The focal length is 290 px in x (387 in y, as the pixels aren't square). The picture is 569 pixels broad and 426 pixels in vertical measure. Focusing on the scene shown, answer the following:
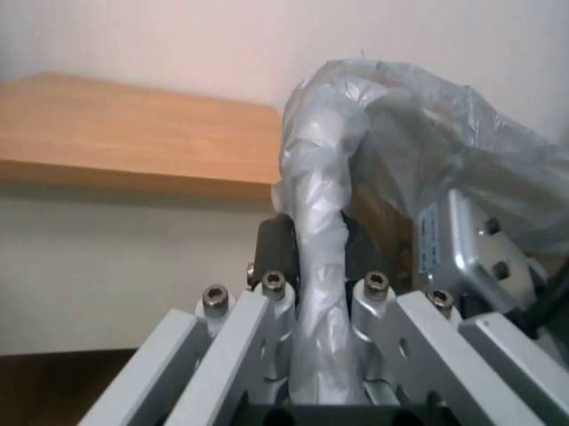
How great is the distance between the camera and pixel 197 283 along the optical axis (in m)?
0.295

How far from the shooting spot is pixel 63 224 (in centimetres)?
24.6

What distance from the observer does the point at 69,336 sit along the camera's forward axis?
285mm

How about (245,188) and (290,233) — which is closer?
(290,233)

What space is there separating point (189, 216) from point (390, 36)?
514 millimetres

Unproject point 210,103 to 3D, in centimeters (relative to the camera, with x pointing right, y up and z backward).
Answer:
(-12.9, 14.2, -49.4)

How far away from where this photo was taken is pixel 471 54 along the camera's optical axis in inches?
24.60

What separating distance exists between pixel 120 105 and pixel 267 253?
14.99 inches

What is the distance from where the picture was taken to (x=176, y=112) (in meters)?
0.412

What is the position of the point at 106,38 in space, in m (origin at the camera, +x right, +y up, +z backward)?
(-0.304, 0.224, -0.484)

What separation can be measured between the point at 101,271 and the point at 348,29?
0.520 metres

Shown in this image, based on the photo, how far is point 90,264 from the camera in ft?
0.867

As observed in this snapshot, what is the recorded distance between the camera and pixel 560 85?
693 millimetres

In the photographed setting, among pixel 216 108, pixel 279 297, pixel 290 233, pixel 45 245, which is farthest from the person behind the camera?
pixel 216 108

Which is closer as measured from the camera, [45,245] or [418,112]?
[418,112]

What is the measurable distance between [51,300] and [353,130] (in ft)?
0.997

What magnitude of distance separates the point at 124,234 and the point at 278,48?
0.402 m

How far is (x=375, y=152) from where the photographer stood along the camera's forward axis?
13.4 centimetres

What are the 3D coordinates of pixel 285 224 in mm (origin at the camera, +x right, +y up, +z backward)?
(0, -4, -125)

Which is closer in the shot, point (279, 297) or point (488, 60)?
point (279, 297)

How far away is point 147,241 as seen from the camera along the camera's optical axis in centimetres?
26.8

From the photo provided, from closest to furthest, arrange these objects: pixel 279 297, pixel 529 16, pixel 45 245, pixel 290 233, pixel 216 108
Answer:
pixel 279 297 → pixel 290 233 → pixel 45 245 → pixel 216 108 → pixel 529 16

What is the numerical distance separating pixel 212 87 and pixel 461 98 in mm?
490
